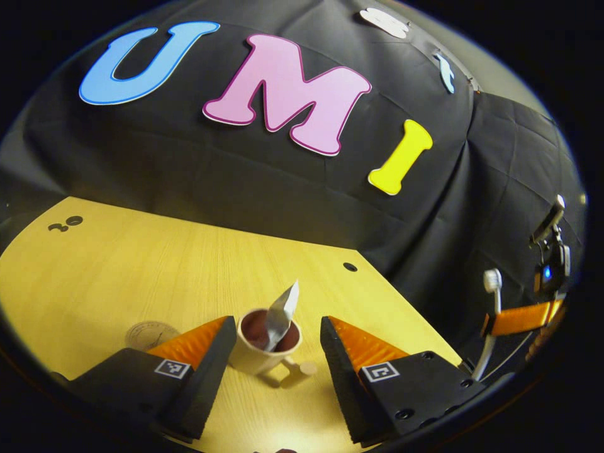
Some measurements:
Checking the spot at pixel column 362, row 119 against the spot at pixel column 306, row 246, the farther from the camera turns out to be the spot at pixel column 306, row 246.
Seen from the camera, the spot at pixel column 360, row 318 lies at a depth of 41.5 centimetres.
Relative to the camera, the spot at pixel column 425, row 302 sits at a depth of 75.4 centimetres.
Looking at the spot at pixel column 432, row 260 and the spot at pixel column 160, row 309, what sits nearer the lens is the spot at pixel column 160, row 309.
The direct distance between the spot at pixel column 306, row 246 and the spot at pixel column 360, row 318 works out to 33.3 centimetres.
